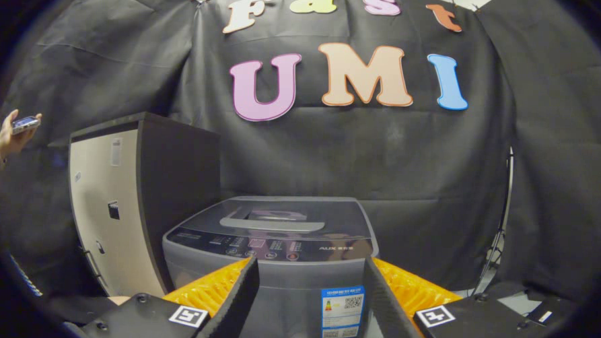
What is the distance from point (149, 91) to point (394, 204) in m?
1.076

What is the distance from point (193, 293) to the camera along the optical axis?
0.092m

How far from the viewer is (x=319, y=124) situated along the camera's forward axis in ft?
2.418

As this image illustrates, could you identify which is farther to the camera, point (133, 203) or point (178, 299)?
point (133, 203)

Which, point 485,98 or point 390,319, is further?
point 485,98

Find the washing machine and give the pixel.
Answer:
(275, 273)

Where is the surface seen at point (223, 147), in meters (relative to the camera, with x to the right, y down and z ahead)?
(-0.299, -0.095, 0.819)

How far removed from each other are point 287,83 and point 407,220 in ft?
2.342

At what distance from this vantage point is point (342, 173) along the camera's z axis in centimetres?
73.1

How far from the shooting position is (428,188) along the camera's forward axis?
679 millimetres

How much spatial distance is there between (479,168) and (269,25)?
109.6 cm

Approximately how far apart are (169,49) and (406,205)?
1.264 meters

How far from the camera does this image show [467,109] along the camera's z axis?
2.072 feet

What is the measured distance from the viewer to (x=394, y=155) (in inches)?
27.47

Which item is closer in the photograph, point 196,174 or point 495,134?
point 196,174

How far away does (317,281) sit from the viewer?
0.776 feet

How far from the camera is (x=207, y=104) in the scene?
2.732 feet

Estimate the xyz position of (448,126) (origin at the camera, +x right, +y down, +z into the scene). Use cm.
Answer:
(52.8, -17.9, 65.2)
